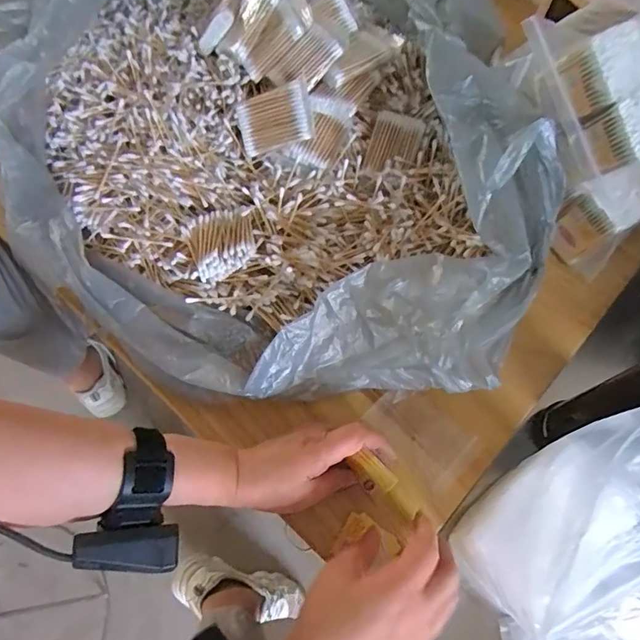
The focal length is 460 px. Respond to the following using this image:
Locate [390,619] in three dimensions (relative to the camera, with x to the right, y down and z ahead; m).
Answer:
(0.046, 0.197, 0.292)

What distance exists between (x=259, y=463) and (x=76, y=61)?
20.13 inches

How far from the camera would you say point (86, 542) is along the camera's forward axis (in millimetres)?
310

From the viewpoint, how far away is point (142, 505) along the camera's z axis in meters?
0.332

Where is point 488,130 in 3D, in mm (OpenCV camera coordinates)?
(147, -164, 418)

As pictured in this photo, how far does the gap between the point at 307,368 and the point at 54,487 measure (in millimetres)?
217

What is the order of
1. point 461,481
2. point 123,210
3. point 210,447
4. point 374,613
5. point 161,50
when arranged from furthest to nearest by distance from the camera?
1. point 161,50
2. point 123,210
3. point 461,481
4. point 210,447
5. point 374,613

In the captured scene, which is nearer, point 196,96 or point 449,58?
point 449,58

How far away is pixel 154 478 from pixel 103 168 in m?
0.375

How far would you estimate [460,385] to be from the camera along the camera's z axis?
377 mm

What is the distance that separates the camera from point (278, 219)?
49.6cm

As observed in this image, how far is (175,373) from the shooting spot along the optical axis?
0.411 meters

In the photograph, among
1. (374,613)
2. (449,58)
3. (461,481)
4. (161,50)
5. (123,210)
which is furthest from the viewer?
(161,50)

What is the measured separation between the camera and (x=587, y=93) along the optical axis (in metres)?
0.418

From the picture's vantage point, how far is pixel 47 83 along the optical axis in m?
0.555

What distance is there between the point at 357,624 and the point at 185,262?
36.9cm

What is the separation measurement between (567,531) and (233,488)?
23.4 cm

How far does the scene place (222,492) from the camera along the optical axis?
1.170 feet

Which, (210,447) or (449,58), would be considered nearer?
(210,447)

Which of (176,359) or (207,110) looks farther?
(207,110)

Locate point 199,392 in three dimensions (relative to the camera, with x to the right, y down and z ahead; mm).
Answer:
(-118, 72, 449)

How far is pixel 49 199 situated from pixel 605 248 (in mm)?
591

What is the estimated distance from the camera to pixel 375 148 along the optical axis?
535mm
